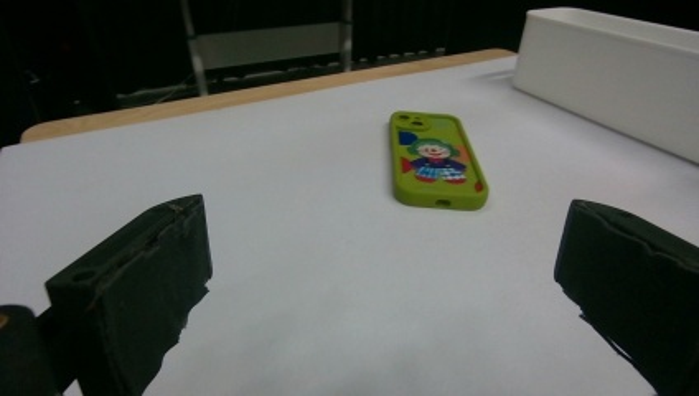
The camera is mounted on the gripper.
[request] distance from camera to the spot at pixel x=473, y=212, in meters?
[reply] That's 0.28 meters.
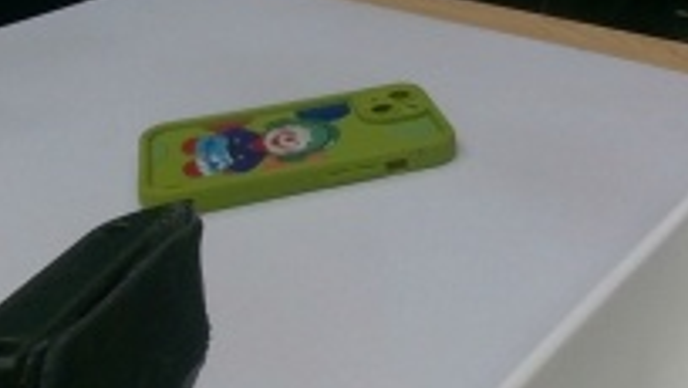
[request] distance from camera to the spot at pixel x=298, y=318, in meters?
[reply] That's 0.27 meters.
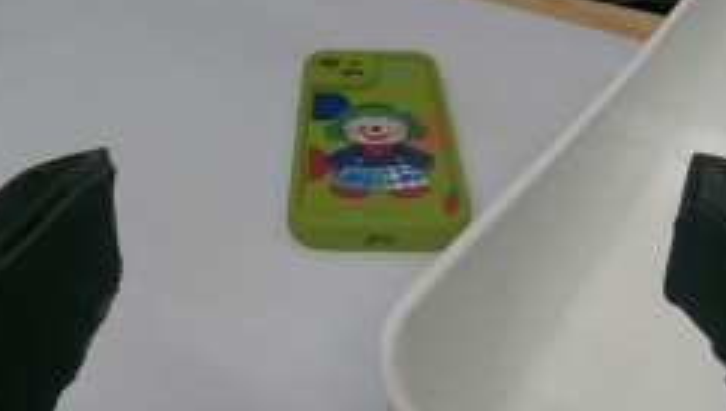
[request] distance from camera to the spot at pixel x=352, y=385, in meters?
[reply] That's 0.22 meters.
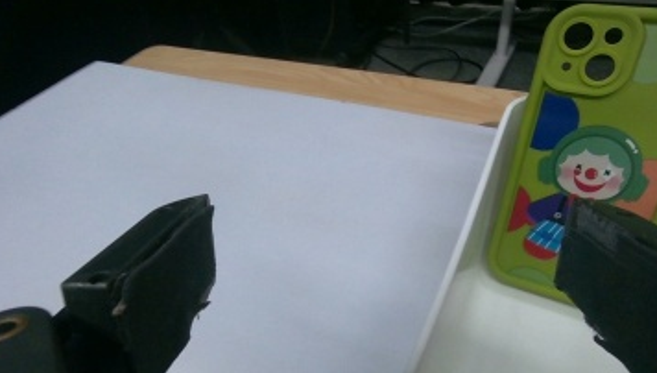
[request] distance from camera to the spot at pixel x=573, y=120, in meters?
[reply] That's 0.20 meters.
